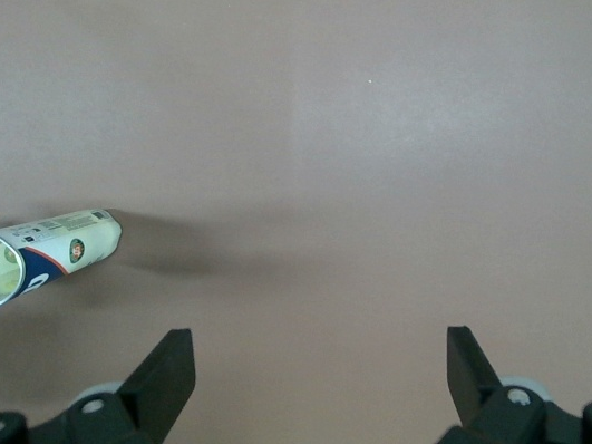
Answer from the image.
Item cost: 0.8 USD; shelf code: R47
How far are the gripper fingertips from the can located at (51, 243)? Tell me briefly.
approx 43.6 cm
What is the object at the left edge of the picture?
It is a printed cylindrical container, mostly white and blue, lying on its side.
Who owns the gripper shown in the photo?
The photo does not show that.
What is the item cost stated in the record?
The stated item cost is 0.8 USD.
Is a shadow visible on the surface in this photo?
Yes, a shadow is visible on the surface.
